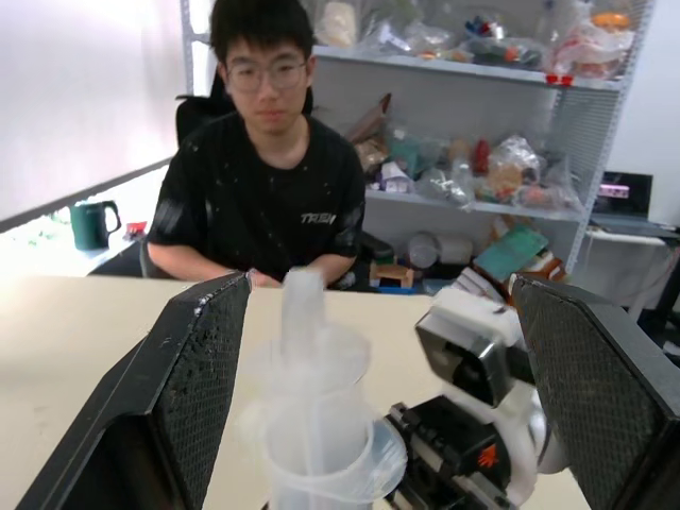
1. Tell me the distance from the viewpoint to the person near (266, 181).
Options: 88.5 cm | 190.8 cm | 41.0 cm | 19.0 cm
88.5 cm
2. what is distance of pixel (499, 349) to the camera
Options: 27.7 cm | 17.8 cm
17.8 cm
3. Depth reading at pixel (336, 234)?
Options: 48.5 cm | 97.1 cm
97.1 cm
4. How much further from the camera does pixel (541, 75) appear to be than pixel (538, 324)?
Options: 37.0 cm | 69.5 cm | 245.4 cm | 130.6 cm
130.6 cm
5. depth from camera for pixel (594, 403)
Options: 7.2 cm | 13.7 cm
7.2 cm
6. camera to pixel (198, 349) distance pls
Options: 14.9 cm | 65.6 cm | 31.3 cm | 7.1 cm
7.1 cm
7. Q: distance between the person near (266, 181) and pixel (594, 403)?
Options: 156.3 cm | 85.8 cm
85.8 cm
